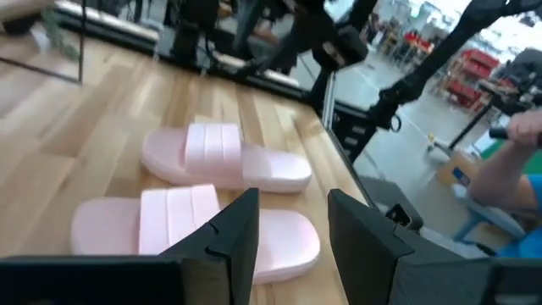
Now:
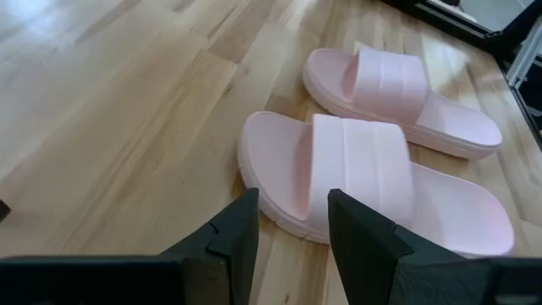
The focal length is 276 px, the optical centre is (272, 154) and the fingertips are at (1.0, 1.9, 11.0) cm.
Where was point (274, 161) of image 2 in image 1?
[109, 241]
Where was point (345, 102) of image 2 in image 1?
[180, 172]
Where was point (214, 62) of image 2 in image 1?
[47, 160]
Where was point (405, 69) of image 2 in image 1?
[224, 136]
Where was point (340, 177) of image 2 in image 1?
[165, 241]
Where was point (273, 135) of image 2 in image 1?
[108, 218]
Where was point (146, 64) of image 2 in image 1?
out of view
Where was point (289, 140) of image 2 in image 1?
[125, 218]
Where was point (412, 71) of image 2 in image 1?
[230, 137]
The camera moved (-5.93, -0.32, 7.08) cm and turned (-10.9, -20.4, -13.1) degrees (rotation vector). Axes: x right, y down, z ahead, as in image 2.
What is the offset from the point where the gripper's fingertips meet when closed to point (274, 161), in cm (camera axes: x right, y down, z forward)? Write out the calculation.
Match in image 1: (109, 241)
Lens distortion: small
Corrected for the turn = (109, 241) rotated by (10.9, 20.4, 13.1) degrees = (218, 156)
Parallax in x = 218 - 274 = -56 px
Pixels from centre = 218 - 272 = -54 px
Depth = (focal length * move right - pixels from centre * move ahead) / parallax = (276 * (-5.93) - (-54) * 7.08) / (-56) = (-1636.68 - (-382.32)) / (-56) = -1254.36 / (-56) = 22.4 cm
Right of the camera = (x - centre x) * depth / focal length = (274 - 272) * 22.4 / 276 = 0.2 cm
Down from the camera = (y - centre y) * depth / focal length = (161 - 154) * 22.4 / 276 = 0.6 cm
Offset = (right, down, depth) - fingertips = (0.2, 0.6, 22.4) - (1.0, 1.9, 11.0) = (-0.8, -1.3, 11.4) cm
Would closing now pinch that exact spot? no
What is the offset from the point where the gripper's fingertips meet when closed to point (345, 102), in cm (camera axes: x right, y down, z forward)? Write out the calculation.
Match in image 1: (180, 172)
Lens distortion: small
Corrected for the turn = (180, 172) rotated by (10.9, 20.4, 13.1) degrees = (285, 110)
Parallax in x = 285 - 345 = -60 px
Pixels from centre = 285 - 272 = 13 px
Depth = (focal length * move right - pixels from centre * move ahead) / parallax = (276 * (-5.93) - 13 * 7.08) / (-60) = (-1636.68 - 92.04) / (-60) = -1728.72 / (-60) = 28.8 cm
Right of the camera = (x - centre x) * depth / focal length = (345 - 272) * 28.8 / 276 = 7.6 cm
Down from the camera = (y - centre y) * depth / focal length = (102 - 154) * 28.8 / 276 = -5.4 cm
Offset = (right, down, depth) - fingertips = (7.6, -5.4, 28.8) - (1.0, 1.9, 11.0) = (6.6, -7.3, 17.8) cm
Would closing now pinch that exact spot? no
